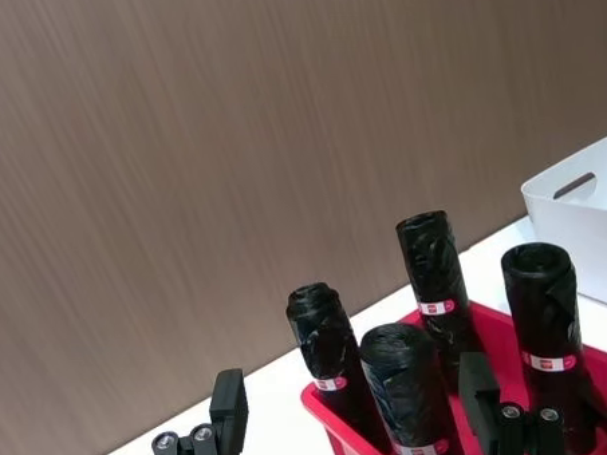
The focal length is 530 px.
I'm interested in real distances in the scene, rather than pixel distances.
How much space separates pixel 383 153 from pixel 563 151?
316 mm

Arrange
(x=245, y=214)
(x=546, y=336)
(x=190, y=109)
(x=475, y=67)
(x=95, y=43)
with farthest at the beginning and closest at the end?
1. (x=475, y=67)
2. (x=245, y=214)
3. (x=190, y=109)
4. (x=95, y=43)
5. (x=546, y=336)

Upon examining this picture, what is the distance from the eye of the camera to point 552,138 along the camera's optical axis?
736mm

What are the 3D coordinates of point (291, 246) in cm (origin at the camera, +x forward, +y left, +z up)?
(59.8, 1.3, -2.1)

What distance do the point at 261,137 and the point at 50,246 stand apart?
22.7 centimetres

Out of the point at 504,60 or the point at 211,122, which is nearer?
the point at 211,122

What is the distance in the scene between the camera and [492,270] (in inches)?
25.27

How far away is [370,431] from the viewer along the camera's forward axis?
1.363 ft

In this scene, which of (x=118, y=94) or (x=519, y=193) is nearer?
(x=118, y=94)

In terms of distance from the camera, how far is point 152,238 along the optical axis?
0.531 m

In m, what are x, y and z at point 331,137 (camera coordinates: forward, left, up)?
(0.589, -0.032, 0.102)

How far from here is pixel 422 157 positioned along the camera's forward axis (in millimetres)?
647

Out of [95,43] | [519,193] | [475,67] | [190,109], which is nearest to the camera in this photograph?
[95,43]

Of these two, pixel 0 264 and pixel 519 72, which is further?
pixel 519 72

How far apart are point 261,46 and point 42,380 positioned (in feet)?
1.276

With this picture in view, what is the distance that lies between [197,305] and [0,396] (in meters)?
0.193

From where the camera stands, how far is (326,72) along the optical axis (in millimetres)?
568

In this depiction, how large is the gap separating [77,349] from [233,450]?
41.8 centimetres

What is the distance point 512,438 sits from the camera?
14.7 cm

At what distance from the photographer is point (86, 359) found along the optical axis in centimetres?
53.0

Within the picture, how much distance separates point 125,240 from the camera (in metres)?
0.521

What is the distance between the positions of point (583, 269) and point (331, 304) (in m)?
0.287

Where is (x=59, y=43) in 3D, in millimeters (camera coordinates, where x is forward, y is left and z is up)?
(462, 212, 161)
